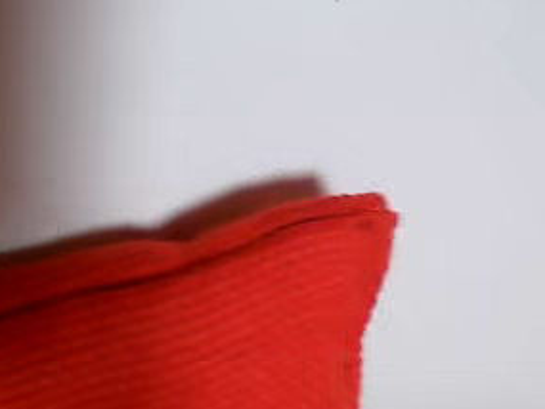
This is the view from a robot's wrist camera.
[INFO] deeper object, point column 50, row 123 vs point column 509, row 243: Point column 509, row 243
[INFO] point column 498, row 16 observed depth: 0.10 m
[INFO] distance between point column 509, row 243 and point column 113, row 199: 0.07 m
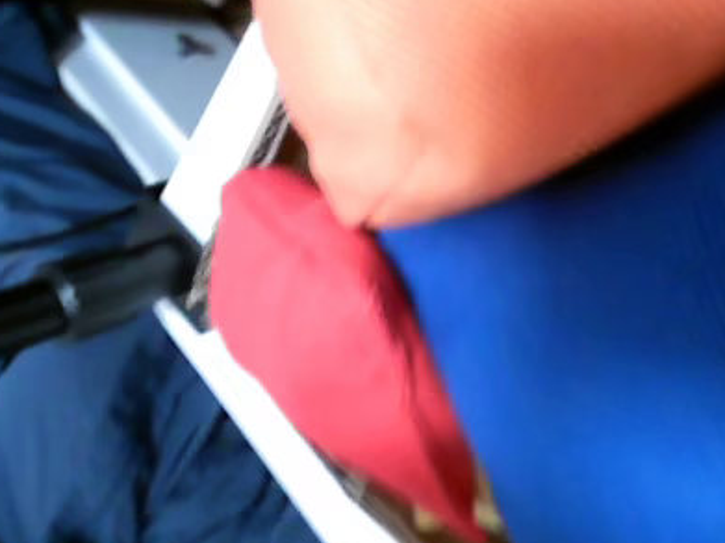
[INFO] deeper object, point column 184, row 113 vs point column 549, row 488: Point column 184, row 113
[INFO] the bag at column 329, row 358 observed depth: 0.11 m
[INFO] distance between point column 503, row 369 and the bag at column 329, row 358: 0.03 m
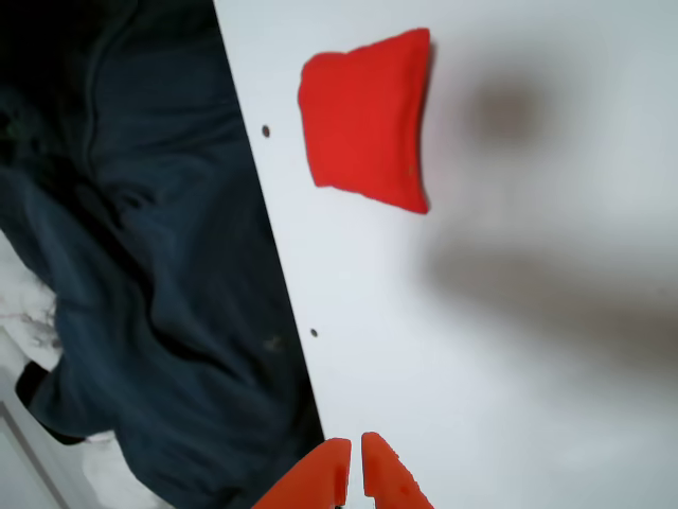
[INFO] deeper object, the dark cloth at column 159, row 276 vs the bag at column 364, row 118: The dark cloth
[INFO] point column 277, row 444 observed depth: 0.53 m
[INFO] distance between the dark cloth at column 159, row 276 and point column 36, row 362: 0.69 m
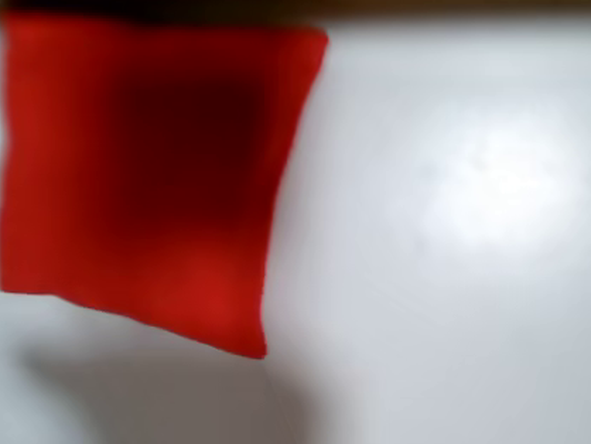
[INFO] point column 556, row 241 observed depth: 0.12 m
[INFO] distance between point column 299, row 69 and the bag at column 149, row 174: 0.05 m
